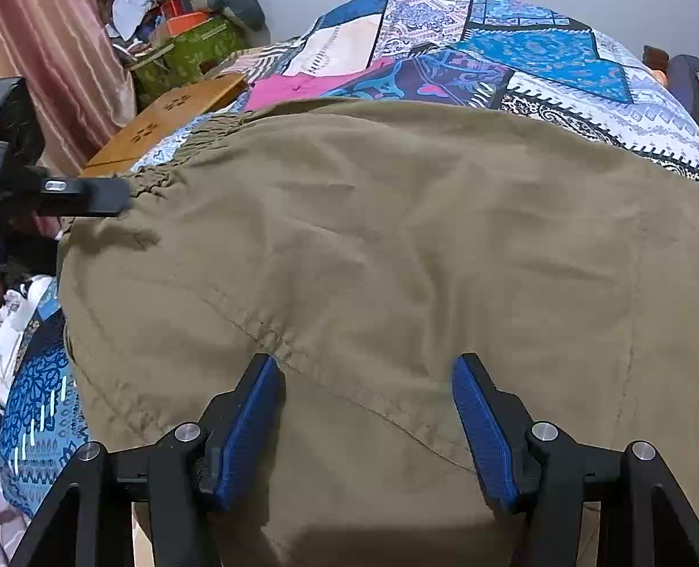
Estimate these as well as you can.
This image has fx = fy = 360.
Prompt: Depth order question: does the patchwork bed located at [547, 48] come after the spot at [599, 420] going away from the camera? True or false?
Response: true

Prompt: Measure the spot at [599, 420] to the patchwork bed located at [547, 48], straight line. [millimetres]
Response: 510 millimetres

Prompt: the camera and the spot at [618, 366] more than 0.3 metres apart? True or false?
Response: false

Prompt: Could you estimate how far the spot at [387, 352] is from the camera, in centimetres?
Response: 12.8 centimetres

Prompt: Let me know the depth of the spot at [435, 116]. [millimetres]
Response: 220 millimetres

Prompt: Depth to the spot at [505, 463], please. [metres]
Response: 0.069 metres

